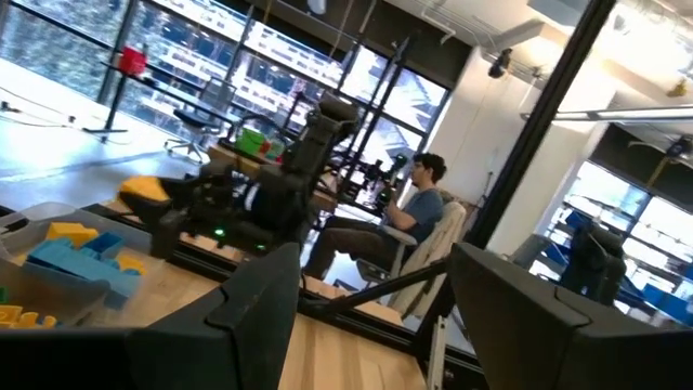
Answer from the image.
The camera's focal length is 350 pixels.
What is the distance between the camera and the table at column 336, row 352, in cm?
about 64.0 cm

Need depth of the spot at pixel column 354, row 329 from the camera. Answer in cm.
about 73.1 cm

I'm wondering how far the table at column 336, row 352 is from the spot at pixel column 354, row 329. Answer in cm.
about 9.8 cm

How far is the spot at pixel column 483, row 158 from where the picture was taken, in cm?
about 423.2 cm

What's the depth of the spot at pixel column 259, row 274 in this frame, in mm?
about 81 mm

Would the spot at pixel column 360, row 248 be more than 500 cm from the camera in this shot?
no

